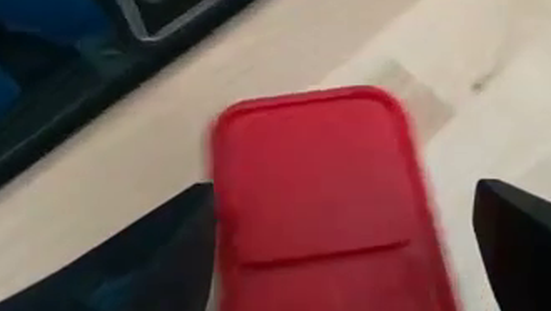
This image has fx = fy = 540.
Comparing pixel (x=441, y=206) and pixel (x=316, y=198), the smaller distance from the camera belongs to pixel (x=316, y=198).
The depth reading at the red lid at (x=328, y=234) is 4.3 in.
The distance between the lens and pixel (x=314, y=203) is 4.4 in.
